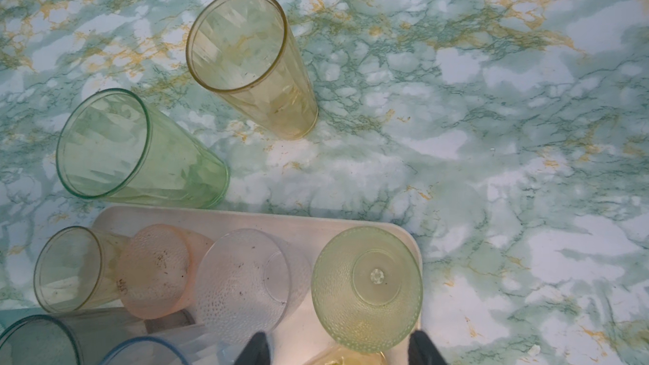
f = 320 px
**Question:** Which side of the frame should the arm head for if it wants to avoid the short green tumbler located at x=166, y=177: right or left?
**Answer:** Right.

**Question:** If you push the short green tumbler located at x=166, y=177 sideways from its right side, as seen from the camera, does it move away from the gripper or toward the gripper?
**Answer:** Away from the gripper.

**Question:** Turned upside down, would this picture show the tall amber tumbler located at x=246, y=45 on the gripper's right?
**Answer:** Yes.

